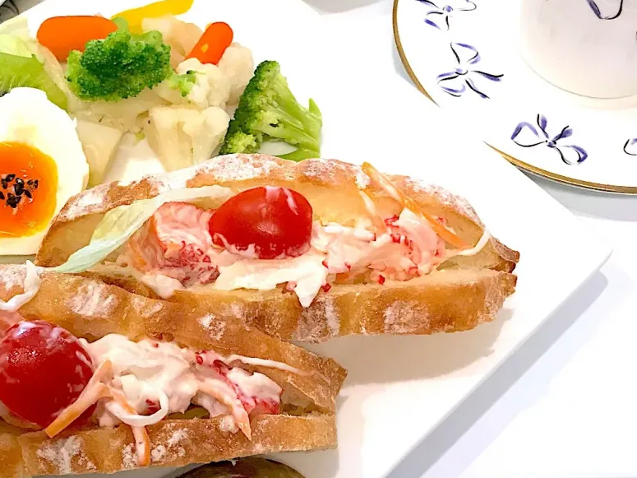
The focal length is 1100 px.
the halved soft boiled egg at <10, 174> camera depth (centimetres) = 37.7
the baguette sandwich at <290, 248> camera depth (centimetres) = 32.8
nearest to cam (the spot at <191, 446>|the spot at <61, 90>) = spot at <191, 446>
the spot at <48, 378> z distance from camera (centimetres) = 30.1
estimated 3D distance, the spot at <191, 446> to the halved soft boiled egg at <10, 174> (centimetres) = 12.3
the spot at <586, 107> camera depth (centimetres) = 38.4
